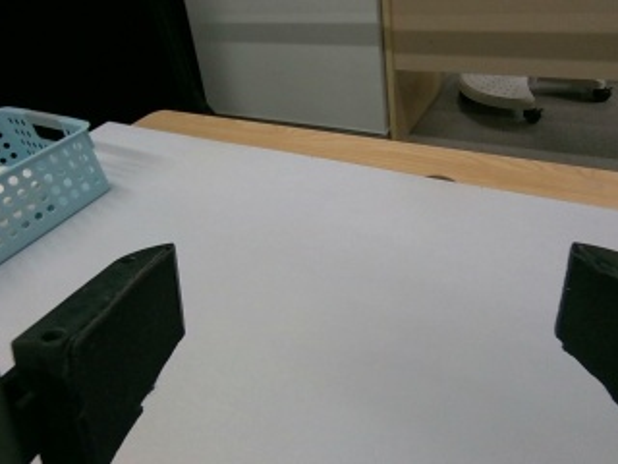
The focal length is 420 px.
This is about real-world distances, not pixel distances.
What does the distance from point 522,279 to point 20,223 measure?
483mm

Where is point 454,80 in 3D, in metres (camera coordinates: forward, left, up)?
(2.030, -0.722, 0.750)

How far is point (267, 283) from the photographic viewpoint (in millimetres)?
356

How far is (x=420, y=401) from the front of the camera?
10.01 inches

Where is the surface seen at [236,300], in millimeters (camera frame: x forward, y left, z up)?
(347, 59, -56)

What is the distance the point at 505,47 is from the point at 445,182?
1096mm

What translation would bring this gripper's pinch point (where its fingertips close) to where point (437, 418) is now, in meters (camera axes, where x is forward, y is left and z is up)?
(0.132, -0.061, -0.104)

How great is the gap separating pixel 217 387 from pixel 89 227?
27.8 centimetres

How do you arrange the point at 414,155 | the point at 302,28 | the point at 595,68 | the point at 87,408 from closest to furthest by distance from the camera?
the point at 87,408
the point at 414,155
the point at 595,68
the point at 302,28

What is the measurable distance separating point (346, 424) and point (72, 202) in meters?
0.405

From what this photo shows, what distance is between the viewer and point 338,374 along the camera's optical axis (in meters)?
0.279

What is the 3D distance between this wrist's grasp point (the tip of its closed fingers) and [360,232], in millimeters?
274

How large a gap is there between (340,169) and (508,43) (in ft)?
3.585

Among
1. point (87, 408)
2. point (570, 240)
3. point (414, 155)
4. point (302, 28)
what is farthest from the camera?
point (302, 28)

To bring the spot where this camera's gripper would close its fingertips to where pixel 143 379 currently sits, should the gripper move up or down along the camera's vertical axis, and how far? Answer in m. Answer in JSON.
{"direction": "down", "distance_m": 0.020}

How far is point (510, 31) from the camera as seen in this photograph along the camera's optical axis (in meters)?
1.229

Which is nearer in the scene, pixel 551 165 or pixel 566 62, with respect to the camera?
pixel 551 165

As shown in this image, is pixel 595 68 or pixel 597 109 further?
pixel 597 109

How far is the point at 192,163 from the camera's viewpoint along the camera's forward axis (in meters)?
0.547

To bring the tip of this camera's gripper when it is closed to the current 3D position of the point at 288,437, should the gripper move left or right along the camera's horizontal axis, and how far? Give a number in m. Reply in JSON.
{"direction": "left", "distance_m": 0.027}

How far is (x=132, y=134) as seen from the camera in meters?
0.655

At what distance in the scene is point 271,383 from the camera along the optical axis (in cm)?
28.3

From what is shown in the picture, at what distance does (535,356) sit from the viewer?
10.28 inches

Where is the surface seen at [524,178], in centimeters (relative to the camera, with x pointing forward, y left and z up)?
(43.3, -22.9, 5.7)

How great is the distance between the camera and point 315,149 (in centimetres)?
55.9

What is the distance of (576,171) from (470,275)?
0.215 m

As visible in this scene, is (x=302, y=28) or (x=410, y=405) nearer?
(x=410, y=405)
